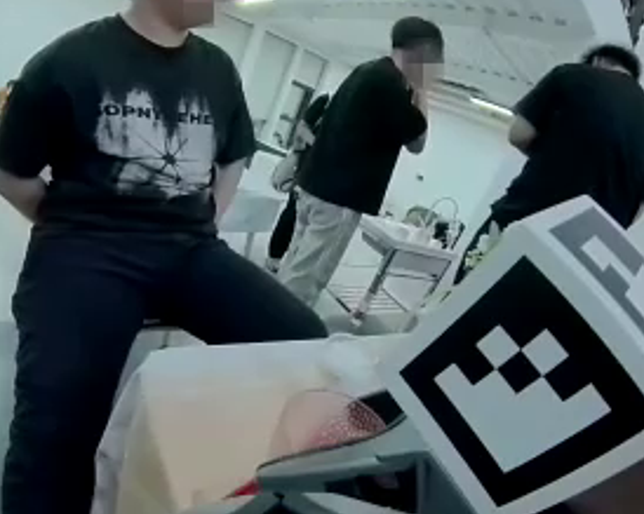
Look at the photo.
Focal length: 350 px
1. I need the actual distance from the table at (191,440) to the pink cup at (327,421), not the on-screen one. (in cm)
12.3
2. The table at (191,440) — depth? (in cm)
24.8
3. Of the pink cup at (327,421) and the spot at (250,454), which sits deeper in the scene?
spot at (250,454)
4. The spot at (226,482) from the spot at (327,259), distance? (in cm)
155.5
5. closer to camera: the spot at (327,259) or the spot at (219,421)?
spot at (219,421)
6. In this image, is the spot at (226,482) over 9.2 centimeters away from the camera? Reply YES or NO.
YES
